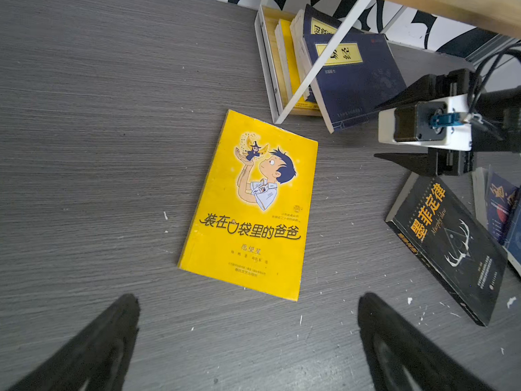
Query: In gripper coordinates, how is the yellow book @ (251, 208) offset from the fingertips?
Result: 0.9 cm to the right, 8.0 cm down, 18.8 cm forward
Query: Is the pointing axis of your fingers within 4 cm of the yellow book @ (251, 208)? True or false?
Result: false
